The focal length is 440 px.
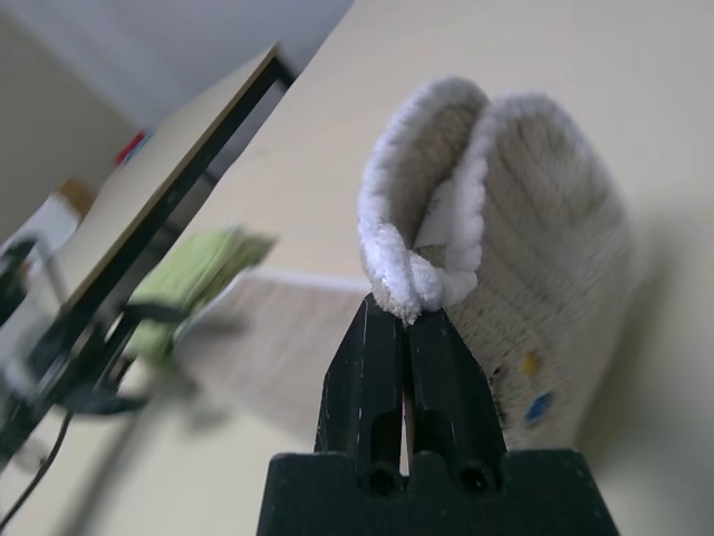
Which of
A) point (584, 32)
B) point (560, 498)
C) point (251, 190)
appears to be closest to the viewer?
point (560, 498)

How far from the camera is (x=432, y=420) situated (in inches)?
3.10

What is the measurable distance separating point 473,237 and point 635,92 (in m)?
0.252

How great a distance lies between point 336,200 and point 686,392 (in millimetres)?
336

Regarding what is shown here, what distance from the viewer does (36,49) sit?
73.65 inches

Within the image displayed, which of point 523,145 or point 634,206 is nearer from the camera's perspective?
point 523,145

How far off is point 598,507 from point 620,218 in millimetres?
138

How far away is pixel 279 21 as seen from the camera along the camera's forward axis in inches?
53.47

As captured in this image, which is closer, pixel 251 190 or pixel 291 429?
pixel 291 429

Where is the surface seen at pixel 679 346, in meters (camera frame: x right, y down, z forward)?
(0.134, 0.032, 0.180)

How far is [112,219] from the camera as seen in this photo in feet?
3.550

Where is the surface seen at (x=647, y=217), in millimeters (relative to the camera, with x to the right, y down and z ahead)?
(153, -27, 227)

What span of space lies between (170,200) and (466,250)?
3.279ft

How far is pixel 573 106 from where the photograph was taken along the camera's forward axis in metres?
0.319

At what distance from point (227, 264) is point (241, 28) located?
1284 mm

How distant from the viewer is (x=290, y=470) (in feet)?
0.212

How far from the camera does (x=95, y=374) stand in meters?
0.373

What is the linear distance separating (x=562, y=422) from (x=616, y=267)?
0.212ft

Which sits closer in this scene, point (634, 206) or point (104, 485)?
point (634, 206)

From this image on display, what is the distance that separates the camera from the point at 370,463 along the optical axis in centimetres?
6.9

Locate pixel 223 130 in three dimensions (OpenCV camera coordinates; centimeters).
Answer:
(-32.9, -35.1, 110.2)

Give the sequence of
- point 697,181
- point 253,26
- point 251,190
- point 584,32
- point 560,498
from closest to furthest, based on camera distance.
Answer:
point 560,498, point 697,181, point 584,32, point 251,190, point 253,26

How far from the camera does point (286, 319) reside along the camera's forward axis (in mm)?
359
